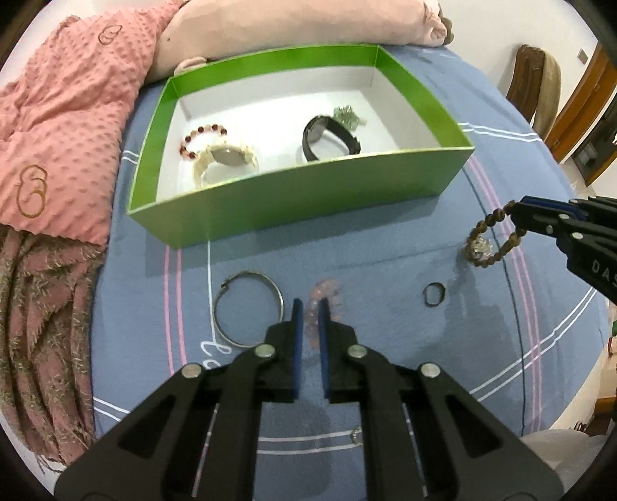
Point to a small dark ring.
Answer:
(433, 295)

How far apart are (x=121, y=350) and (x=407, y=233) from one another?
29.6 centimetres

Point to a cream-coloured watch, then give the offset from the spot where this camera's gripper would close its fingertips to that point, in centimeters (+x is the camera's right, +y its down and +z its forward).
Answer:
[226, 159], offset (-8.0, -11.8, 8.0)

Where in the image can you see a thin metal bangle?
[248,308]

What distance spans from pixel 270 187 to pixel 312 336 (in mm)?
113

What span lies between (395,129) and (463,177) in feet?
0.327

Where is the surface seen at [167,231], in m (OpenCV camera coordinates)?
(-0.112, -0.011, 0.166)

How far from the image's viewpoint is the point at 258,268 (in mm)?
192

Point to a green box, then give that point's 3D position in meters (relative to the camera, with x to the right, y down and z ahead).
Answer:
[293,204], at (-0.012, -0.031, 0.177)

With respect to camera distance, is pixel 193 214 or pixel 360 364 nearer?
pixel 360 364

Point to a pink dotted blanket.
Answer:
(65, 127)

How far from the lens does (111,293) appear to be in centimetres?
17.9

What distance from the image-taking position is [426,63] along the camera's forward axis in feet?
1.143

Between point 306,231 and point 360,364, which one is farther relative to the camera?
point 306,231

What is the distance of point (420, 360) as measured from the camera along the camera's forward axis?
0.161m

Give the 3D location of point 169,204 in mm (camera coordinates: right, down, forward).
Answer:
(-92, -27, 137)

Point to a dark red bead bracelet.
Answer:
[200,137]

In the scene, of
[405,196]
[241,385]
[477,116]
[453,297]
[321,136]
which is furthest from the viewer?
[477,116]

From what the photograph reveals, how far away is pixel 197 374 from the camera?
0.064 m

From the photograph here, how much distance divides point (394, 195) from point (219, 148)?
164 mm

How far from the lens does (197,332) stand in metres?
0.171

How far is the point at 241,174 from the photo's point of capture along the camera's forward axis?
223 mm

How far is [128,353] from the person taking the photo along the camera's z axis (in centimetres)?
15.9
